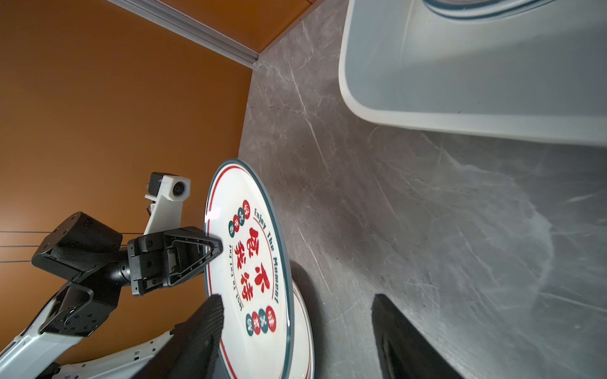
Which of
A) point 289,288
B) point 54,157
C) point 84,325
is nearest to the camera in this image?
point 289,288

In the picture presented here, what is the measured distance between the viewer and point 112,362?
416 millimetres

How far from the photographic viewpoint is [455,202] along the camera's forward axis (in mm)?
197

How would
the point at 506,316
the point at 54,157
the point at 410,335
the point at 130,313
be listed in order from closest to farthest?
the point at 410,335, the point at 506,316, the point at 54,157, the point at 130,313

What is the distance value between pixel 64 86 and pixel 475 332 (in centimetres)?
90.9

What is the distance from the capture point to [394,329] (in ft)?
0.239

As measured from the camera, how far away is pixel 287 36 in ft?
1.784

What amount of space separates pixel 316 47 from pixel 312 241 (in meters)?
0.351

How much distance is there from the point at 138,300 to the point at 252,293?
2.437ft

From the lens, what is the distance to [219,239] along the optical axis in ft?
0.869

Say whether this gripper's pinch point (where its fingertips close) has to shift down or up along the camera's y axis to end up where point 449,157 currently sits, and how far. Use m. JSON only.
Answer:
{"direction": "up", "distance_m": 0.074}

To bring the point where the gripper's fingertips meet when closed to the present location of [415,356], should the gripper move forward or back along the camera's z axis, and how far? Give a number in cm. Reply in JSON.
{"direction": "back", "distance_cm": 3.3}

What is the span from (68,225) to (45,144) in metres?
0.471

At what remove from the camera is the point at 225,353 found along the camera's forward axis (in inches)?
9.05

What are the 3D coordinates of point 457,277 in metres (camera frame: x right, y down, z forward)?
(0.142, 0.078, 0.188)

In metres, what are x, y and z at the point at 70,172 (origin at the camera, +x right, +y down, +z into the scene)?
(-0.615, -0.027, 0.579)

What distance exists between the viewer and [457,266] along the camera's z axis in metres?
0.189

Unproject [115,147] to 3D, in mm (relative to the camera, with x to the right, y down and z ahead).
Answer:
(-526, -99, 618)

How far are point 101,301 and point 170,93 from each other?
0.571 m

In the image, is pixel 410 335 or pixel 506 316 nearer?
pixel 410 335

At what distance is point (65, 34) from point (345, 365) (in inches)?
35.79

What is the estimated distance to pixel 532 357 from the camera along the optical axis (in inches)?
5.83

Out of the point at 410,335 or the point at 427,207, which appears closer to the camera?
the point at 410,335

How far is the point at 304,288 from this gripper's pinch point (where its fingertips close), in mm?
289

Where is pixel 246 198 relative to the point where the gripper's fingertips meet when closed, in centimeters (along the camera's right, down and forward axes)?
(-4.7, -3.7, 11.2)

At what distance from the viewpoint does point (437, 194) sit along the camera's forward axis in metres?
0.210

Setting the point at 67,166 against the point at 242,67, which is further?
the point at 242,67
